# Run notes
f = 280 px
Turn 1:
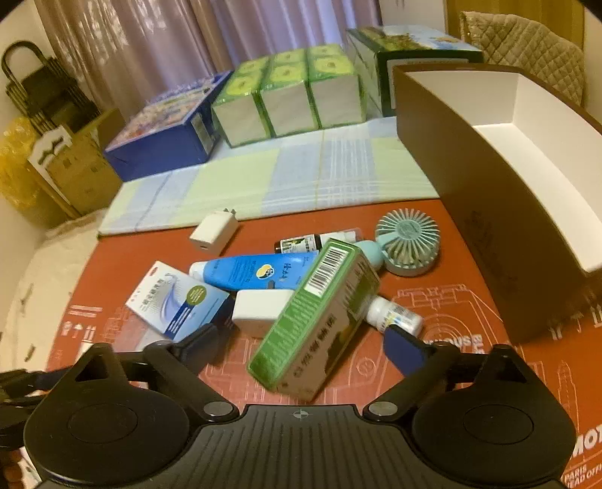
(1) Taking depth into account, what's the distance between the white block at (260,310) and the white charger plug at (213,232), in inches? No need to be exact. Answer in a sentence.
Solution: The distance is about 6 inches.
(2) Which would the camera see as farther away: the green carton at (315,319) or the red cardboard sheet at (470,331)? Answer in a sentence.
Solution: I think the red cardboard sheet.
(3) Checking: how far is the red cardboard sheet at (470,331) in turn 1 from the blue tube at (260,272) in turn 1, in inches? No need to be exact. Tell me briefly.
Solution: Estimated: 8 inches.
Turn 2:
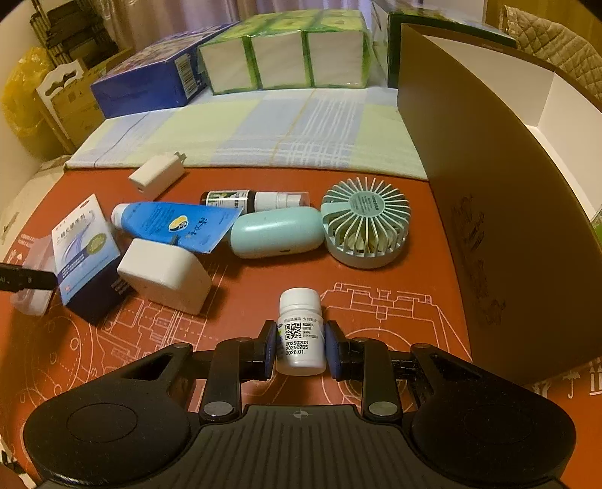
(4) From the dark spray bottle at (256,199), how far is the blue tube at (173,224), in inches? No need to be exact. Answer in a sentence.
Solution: It's about 3 inches.
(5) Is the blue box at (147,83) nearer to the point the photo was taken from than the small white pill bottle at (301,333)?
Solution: no
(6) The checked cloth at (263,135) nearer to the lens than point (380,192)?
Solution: no
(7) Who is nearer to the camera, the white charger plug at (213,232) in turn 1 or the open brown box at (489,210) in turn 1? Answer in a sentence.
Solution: The open brown box is nearer.
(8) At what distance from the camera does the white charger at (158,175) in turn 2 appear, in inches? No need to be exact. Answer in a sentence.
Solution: That's 10 inches.
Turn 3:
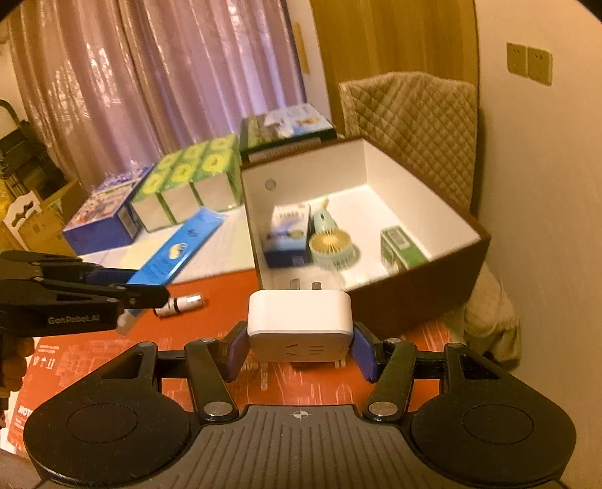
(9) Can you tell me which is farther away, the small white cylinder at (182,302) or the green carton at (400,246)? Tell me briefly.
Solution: the small white cylinder
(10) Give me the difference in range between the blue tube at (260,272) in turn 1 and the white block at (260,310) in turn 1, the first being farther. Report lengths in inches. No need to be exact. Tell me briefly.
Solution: Looks like 2 inches.
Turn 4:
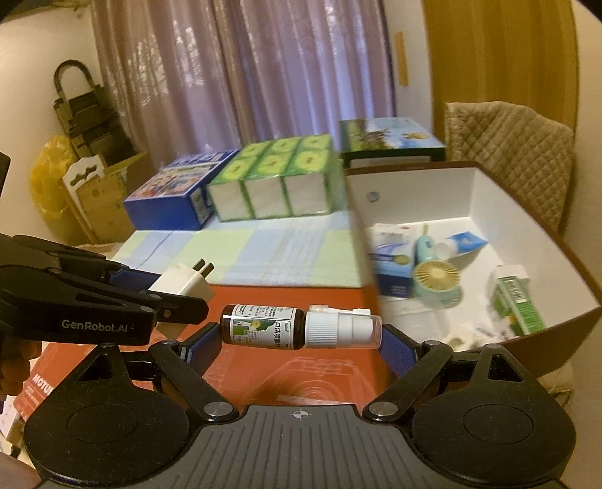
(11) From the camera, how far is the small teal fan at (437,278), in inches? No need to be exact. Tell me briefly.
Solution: About 13 inches.
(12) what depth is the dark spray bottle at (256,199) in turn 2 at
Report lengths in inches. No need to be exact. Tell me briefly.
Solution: Maybe 8 inches.
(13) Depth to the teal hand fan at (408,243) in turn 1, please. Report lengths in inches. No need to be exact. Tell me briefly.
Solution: Close to 9 inches.
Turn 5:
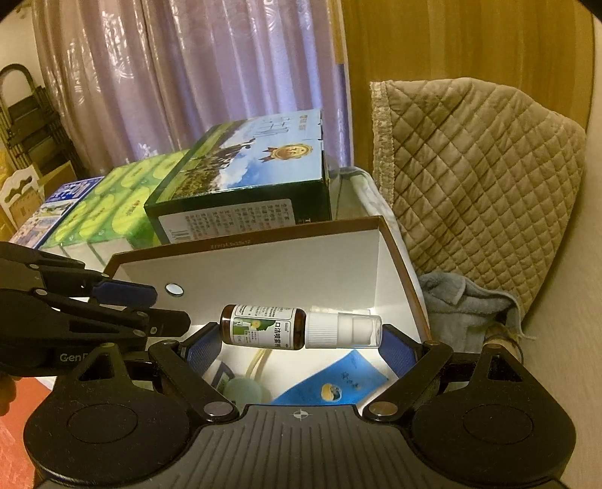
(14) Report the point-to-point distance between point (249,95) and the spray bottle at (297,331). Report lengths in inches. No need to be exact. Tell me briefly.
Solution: 50 inches
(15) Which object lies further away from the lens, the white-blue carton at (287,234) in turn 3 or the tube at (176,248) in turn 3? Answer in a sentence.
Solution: The white-blue carton is farther.
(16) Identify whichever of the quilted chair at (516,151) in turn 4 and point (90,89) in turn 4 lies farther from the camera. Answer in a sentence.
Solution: Point (90,89) in turn 4 is deeper.
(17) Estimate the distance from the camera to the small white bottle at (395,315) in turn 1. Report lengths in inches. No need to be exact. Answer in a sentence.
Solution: The depth is 8 inches.
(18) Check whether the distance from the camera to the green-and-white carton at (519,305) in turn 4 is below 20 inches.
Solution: yes
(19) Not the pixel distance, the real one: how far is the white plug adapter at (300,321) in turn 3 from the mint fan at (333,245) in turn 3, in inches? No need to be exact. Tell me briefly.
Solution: Straight line: 11 inches.
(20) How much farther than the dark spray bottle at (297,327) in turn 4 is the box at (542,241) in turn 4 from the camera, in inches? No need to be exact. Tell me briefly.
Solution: 5 inches, approximately.
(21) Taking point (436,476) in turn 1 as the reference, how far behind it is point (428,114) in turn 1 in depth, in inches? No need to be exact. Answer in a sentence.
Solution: Depth difference is 9 inches.
